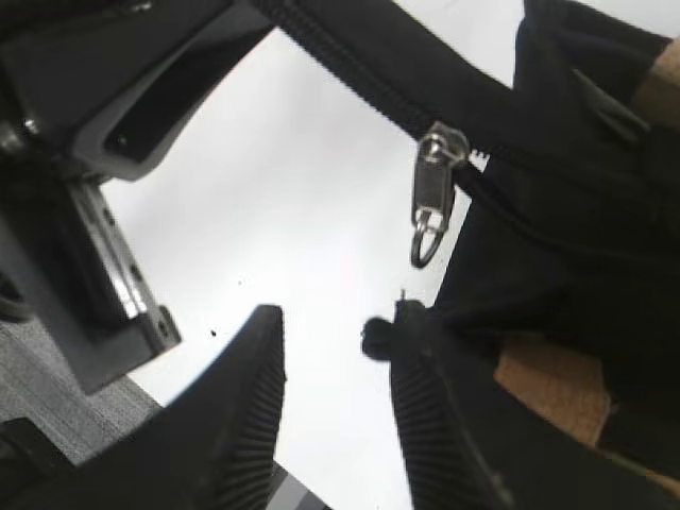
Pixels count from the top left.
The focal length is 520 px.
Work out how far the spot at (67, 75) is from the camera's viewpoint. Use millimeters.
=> 104 mm
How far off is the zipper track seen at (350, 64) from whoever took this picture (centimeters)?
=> 10.6 cm
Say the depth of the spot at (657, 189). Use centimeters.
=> 10.9 cm
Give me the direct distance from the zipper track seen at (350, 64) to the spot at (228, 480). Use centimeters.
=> 7.8 cm
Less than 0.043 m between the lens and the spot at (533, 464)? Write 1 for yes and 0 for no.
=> 0
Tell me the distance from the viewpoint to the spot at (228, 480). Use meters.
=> 0.066 m
